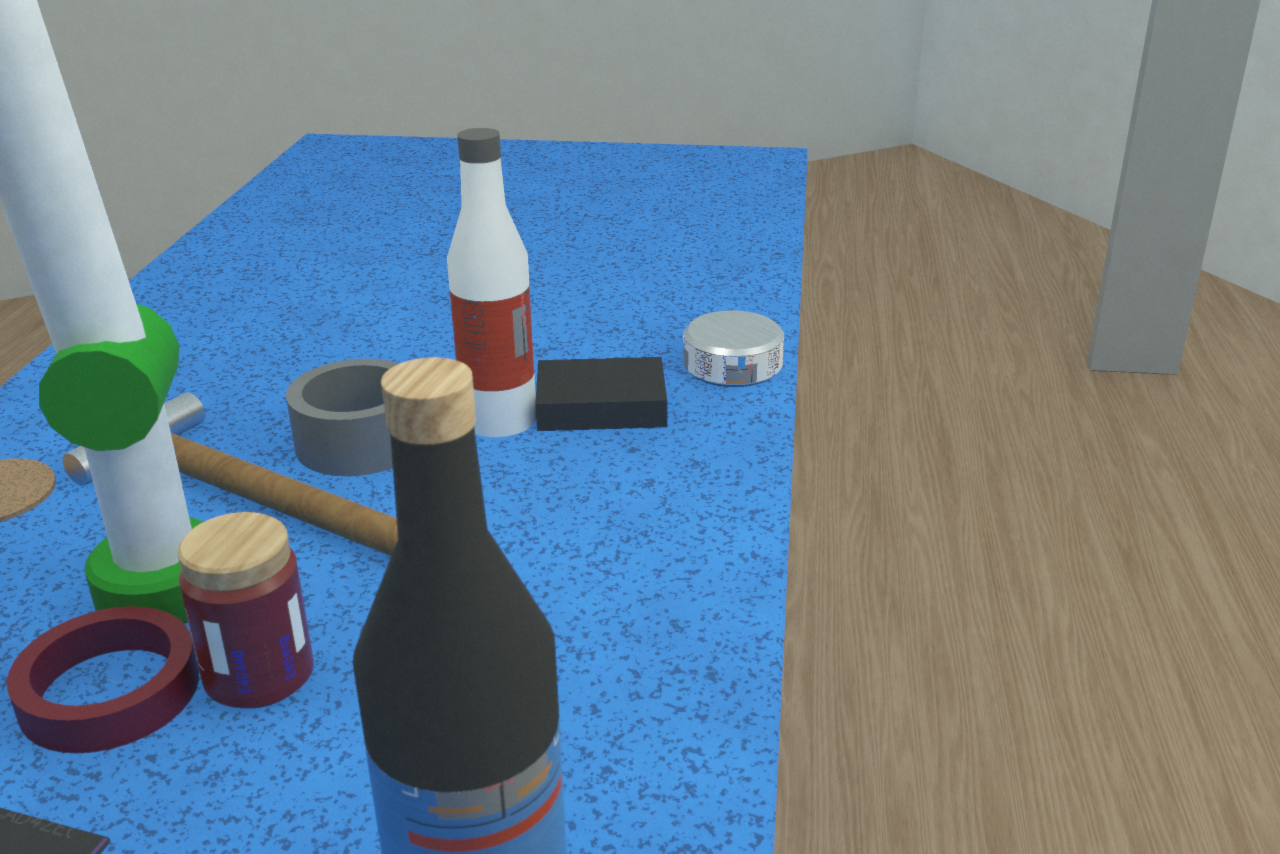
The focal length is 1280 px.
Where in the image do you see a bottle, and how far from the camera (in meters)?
(491, 293), 0.938 meters

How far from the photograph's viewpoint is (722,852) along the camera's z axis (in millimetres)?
635

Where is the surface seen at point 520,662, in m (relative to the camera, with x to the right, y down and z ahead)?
(-0.043, 0.085, 0.461)

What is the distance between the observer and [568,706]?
72.8cm

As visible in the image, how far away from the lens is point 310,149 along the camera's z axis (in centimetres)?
164.8

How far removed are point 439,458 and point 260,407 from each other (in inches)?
26.08

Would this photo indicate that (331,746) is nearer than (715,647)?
Yes

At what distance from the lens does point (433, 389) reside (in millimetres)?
420

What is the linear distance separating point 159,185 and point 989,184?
2277 mm

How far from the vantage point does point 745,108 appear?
3.754 metres

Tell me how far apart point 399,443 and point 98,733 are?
0.378 metres

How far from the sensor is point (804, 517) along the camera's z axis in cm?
222.0

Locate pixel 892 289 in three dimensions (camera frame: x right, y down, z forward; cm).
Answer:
(60.6, -33.0, 307.6)

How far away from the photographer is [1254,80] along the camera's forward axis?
2910mm

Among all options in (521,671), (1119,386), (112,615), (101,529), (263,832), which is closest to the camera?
(521,671)

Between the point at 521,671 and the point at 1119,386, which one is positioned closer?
the point at 521,671

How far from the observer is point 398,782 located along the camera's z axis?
473 mm

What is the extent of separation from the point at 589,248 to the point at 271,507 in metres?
0.545
